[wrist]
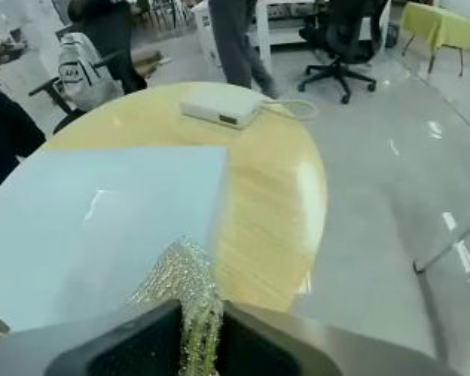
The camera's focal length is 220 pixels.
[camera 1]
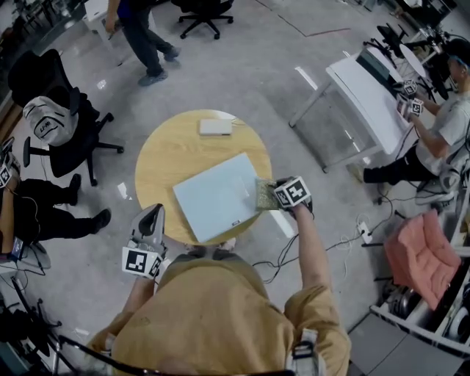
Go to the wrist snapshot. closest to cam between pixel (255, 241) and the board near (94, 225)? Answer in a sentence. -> Out of pixel (255, 241) and the board near (94, 225), closest to the camera is the board near (94, 225).
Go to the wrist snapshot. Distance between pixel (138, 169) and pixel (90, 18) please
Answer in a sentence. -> Going straight from pixel (138, 169) to pixel (90, 18) covers 164.1 cm.
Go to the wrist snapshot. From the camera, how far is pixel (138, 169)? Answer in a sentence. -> Measured from the camera, pixel (138, 169) is 22.6 cm away.
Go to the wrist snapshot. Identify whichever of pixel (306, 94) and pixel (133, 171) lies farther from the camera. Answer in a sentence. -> Of pixel (306, 94) and pixel (133, 171), the one farther from the camera is pixel (306, 94).
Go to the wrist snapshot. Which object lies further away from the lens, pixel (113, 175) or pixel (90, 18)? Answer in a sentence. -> Comparing pixel (90, 18) and pixel (113, 175), the more distant object is pixel (90, 18).
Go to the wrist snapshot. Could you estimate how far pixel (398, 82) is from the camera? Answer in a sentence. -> The z-distance from the camera to pixel (398, 82) is 189.4 cm.
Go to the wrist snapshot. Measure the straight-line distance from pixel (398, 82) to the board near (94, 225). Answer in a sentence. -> Measured point to point, pixel (398, 82) and the board near (94, 225) are 267.6 cm apart.
